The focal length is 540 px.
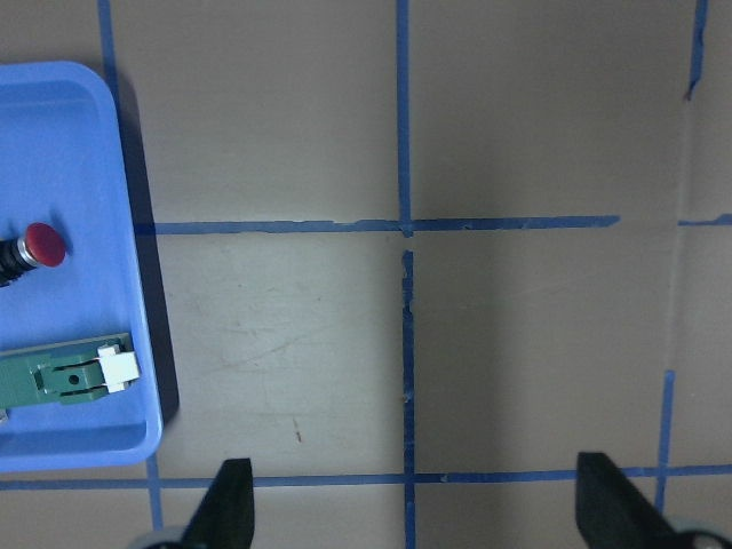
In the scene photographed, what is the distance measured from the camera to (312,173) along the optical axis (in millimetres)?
454

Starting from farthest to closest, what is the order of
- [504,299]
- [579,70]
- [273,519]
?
[273,519]
[504,299]
[579,70]

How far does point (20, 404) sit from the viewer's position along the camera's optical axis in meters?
0.458

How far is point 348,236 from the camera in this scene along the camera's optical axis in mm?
467

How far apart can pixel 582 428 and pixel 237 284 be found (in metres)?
0.355

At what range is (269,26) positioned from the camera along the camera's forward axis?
42.5 centimetres

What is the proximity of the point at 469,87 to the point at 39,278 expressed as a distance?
40.5 cm

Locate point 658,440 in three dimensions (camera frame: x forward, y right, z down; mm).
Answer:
(522, 277, 163)

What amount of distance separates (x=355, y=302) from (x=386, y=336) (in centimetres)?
4.3

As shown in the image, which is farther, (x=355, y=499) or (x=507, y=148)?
(x=355, y=499)

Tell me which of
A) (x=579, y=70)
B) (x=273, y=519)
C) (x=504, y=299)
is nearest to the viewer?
(x=579, y=70)

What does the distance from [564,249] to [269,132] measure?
0.275 meters

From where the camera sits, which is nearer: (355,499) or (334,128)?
(334,128)

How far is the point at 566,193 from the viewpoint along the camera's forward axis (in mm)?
461

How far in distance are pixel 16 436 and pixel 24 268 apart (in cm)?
16.9

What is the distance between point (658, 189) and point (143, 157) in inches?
17.33

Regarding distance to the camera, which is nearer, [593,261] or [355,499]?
[593,261]

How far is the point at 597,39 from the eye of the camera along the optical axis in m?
0.431

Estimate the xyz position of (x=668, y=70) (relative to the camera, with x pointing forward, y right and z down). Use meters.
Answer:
(0.437, 0.241, -0.168)

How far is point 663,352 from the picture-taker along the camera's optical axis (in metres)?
0.500

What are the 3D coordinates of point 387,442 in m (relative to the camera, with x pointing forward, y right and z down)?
(0.516, 0.011, 0.162)

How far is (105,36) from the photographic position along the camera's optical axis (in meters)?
0.425

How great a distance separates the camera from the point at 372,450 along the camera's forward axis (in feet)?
1.698
